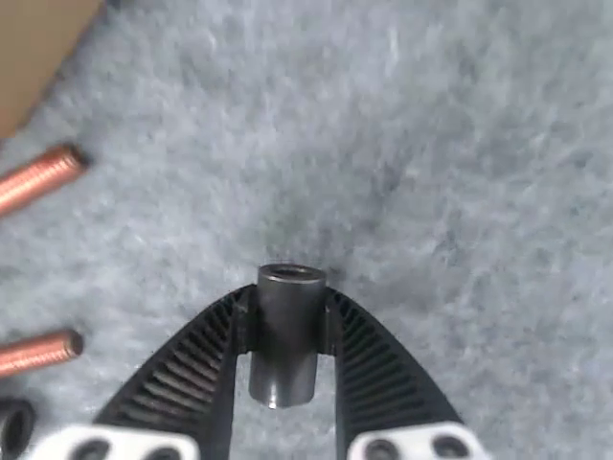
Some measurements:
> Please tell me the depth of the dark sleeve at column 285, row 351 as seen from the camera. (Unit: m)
0.114
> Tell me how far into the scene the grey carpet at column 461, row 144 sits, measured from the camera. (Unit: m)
0.124
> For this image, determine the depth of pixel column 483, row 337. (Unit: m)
0.139
